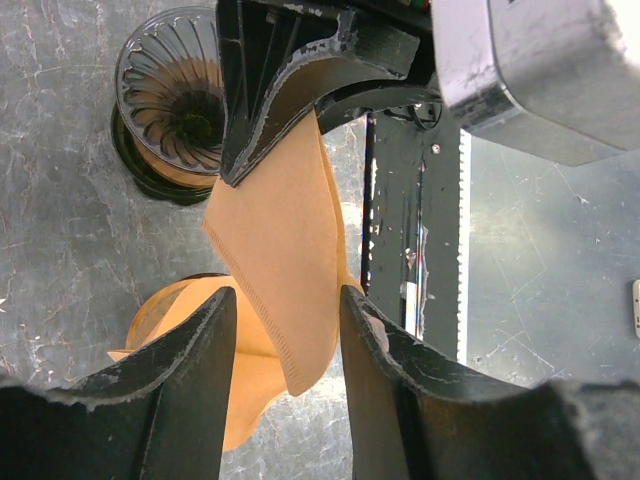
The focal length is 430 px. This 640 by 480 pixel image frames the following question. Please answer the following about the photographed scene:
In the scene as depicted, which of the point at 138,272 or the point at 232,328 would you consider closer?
the point at 232,328

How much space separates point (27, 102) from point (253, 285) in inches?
12.30

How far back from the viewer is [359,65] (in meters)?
0.105

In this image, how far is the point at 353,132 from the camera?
47.4 cm

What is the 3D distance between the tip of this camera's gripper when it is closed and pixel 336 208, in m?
0.035

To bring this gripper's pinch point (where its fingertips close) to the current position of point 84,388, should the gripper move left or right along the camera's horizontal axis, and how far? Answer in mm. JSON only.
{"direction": "left", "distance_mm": 25}

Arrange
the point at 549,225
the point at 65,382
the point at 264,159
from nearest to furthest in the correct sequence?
the point at 264,159, the point at 65,382, the point at 549,225

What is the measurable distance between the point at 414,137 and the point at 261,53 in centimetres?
36.7

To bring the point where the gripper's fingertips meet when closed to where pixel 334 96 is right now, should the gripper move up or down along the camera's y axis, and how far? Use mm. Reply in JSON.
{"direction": "up", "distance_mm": 67}

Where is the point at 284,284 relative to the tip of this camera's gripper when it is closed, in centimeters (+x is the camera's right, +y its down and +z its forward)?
(-0.3, -0.1, 2.9)

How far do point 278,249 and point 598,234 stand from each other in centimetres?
56.1

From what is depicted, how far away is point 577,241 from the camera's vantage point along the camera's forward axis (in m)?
0.574

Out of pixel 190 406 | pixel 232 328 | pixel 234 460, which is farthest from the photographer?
pixel 234 460

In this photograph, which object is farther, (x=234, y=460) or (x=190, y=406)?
(x=234, y=460)

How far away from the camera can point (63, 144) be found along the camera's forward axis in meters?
0.369

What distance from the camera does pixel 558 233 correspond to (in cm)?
56.4

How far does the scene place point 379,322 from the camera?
0.108m

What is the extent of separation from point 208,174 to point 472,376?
0.723 feet

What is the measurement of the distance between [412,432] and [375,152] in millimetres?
443

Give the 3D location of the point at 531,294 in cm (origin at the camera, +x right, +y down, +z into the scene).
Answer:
(25.6, 6.6, 54.0)

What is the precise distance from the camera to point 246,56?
158mm

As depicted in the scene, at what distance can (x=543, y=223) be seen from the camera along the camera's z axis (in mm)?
557

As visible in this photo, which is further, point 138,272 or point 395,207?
point 395,207

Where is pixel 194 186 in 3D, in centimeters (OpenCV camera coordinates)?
(-9.5, -4.1, 32.3)

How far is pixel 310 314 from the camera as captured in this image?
16.8cm

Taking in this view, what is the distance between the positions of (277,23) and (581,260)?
0.559 m

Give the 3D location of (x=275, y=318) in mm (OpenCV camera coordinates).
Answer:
(-19, 34, 187)
